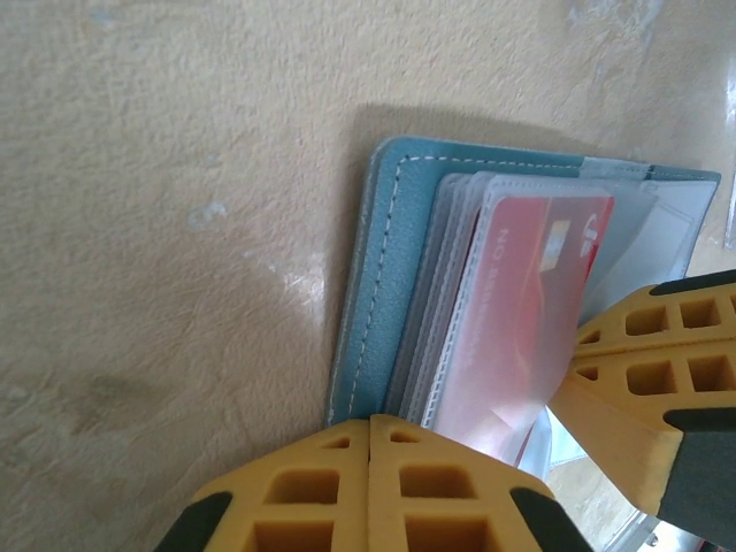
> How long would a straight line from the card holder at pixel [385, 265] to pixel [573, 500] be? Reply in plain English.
About 20.0 centimeters apart.
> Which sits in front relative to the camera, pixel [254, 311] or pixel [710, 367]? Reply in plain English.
It looks like pixel [254, 311] is nearer.
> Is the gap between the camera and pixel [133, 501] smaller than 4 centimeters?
No
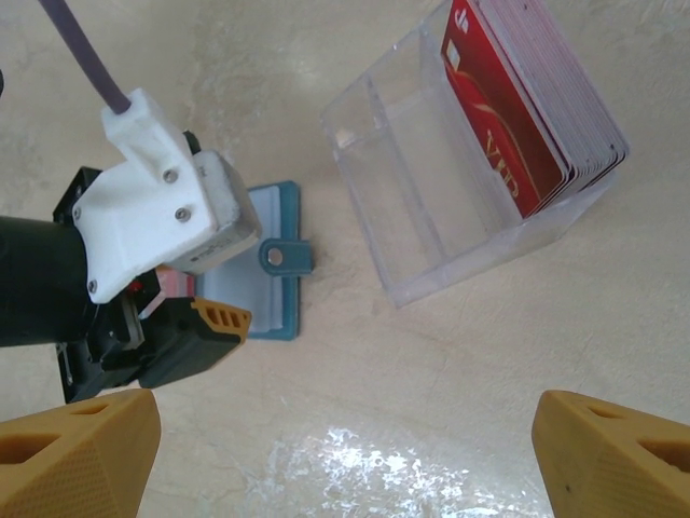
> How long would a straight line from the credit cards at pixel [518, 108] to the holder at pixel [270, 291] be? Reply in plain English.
About 18.7 centimeters apart.
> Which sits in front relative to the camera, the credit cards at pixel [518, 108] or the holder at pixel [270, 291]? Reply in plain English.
It looks like the credit cards is nearer.
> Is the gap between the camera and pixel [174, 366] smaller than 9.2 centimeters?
No
